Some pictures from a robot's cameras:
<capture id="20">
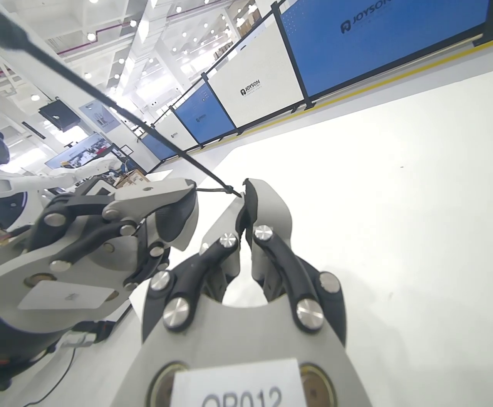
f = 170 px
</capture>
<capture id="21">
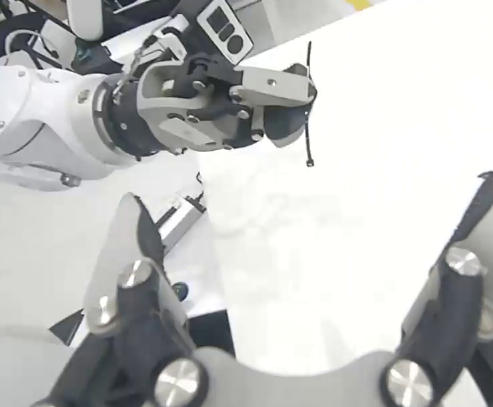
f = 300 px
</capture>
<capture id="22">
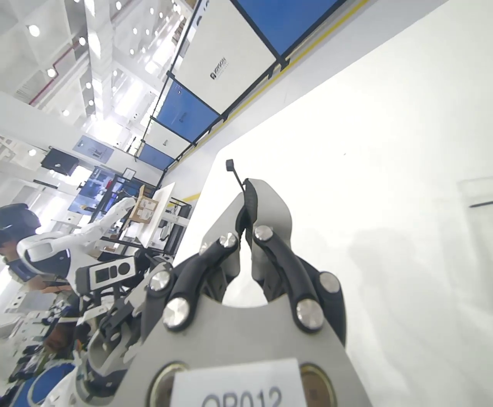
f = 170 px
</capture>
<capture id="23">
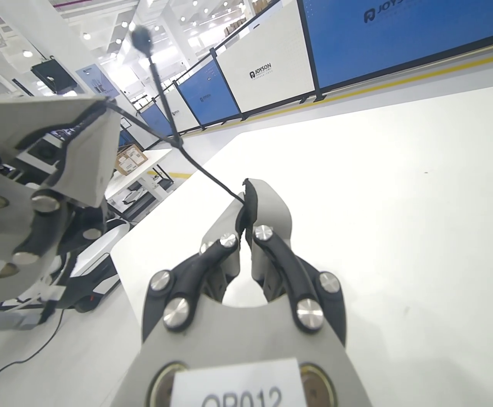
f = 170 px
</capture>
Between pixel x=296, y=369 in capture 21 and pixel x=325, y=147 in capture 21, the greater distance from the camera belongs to pixel x=325, y=147 in capture 21.
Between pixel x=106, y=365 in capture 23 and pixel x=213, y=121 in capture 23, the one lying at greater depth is pixel x=213, y=121 in capture 23.
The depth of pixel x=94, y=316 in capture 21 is 0.09 meters.
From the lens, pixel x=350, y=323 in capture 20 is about 0.16 meters away.
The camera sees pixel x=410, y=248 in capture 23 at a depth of 0.18 meters.
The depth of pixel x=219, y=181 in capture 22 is 0.60 meters.
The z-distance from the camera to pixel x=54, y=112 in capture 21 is 0.26 meters.
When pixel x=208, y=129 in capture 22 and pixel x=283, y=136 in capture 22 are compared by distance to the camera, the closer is pixel x=283, y=136 in capture 22.
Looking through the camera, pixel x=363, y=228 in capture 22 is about 0.22 meters away.
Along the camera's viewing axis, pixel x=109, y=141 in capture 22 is 4.33 meters out.
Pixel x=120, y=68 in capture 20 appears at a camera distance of 4.11 meters.
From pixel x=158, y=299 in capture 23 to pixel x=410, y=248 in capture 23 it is 0.23 meters.
